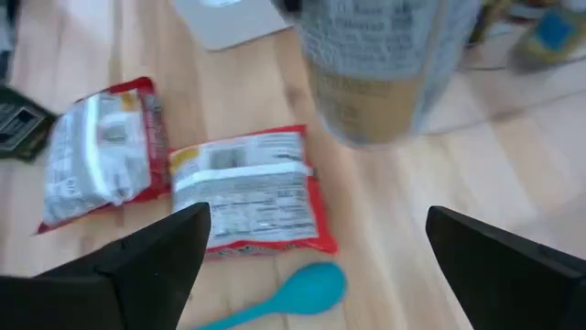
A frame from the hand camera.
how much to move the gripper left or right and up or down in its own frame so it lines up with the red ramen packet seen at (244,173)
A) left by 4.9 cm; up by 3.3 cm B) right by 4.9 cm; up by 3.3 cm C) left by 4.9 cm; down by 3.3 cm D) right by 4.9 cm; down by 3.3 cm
C
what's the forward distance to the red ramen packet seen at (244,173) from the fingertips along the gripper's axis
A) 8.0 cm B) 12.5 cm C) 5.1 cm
B
